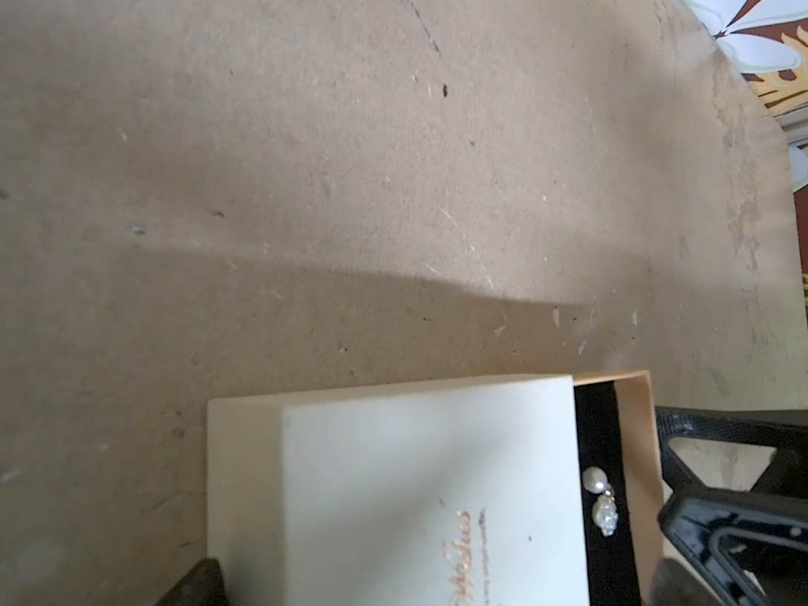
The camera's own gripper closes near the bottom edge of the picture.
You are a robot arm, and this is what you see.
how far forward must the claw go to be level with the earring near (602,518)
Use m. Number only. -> 0.061
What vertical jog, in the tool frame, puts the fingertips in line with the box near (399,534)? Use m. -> 0.012 up
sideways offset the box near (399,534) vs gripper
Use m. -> 0.009 to the left
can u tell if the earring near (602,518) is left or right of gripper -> right
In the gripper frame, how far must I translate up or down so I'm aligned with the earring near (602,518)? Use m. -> 0.051 down
